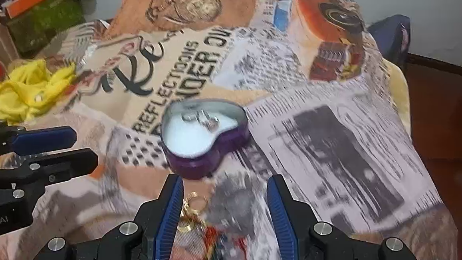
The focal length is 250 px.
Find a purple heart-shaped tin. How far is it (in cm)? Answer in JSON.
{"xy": [200, 130], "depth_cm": 27.6}
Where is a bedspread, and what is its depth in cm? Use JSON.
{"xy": [300, 61], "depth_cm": 41.8}
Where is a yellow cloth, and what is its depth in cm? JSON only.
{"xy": [31, 90], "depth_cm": 53.6}
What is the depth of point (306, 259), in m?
0.065
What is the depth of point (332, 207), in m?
0.202
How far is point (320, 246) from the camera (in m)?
0.068
